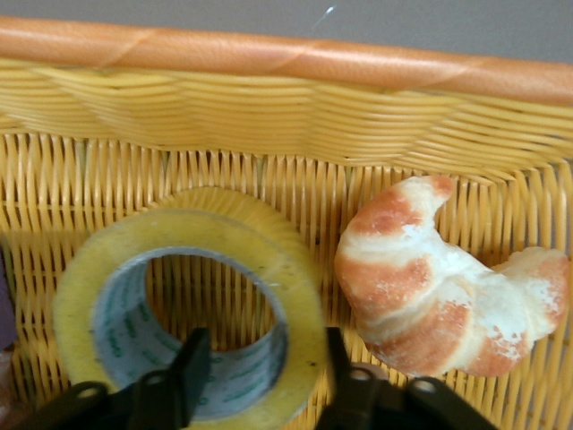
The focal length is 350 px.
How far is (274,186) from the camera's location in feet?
0.57

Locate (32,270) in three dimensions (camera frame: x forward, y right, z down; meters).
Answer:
(0.186, -0.139, 0.029)

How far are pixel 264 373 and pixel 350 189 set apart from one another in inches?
3.82

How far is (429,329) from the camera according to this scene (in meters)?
0.14

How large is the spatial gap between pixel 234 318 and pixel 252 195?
0.07 m

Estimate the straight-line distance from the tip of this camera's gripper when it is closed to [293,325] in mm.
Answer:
36

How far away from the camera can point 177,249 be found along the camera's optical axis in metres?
0.13

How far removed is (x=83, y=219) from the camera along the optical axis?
0.18 m

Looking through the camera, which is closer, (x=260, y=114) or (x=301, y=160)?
(x=260, y=114)

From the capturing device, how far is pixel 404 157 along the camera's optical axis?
154 millimetres

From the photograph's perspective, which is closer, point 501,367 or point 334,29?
point 501,367

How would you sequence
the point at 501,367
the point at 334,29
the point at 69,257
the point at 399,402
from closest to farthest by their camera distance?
the point at 399,402
the point at 501,367
the point at 334,29
the point at 69,257

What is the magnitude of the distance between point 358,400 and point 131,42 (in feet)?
0.39

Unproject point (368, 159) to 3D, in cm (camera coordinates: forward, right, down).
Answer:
(15.9, 3.7, -2.6)

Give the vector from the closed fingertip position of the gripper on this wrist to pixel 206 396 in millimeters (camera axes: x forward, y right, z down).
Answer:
(-1, -28, 25)

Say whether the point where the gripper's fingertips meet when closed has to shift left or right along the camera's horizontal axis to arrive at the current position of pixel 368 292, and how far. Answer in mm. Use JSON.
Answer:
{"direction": "right", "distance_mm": 44}

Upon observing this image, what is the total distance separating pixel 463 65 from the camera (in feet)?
0.33

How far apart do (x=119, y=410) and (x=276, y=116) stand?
10.9cm

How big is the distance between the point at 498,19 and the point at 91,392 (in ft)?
0.73

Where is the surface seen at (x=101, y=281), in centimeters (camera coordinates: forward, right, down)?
(13.2, -7.2, 2.5)

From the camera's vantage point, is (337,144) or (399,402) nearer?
(399,402)

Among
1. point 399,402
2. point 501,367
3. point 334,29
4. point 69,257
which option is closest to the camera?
point 399,402

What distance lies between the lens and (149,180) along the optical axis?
17.3 cm

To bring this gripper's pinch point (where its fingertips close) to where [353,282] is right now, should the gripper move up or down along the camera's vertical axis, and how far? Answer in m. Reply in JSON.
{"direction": "up", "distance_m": 0.032}

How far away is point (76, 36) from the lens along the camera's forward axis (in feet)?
0.31

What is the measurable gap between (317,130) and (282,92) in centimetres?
3.0

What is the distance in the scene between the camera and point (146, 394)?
4.16 inches
